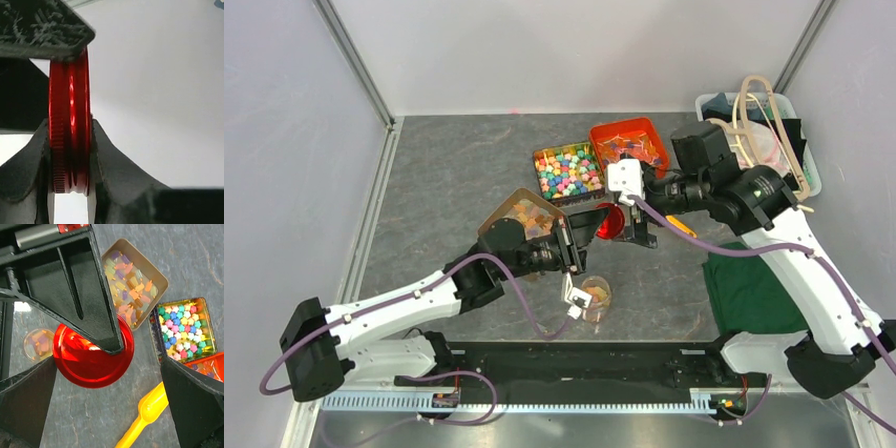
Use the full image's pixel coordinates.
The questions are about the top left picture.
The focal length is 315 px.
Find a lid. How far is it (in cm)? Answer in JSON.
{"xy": [71, 115], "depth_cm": 10.1}
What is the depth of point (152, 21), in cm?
80.6
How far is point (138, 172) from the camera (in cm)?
8.5
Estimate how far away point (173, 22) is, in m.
0.784
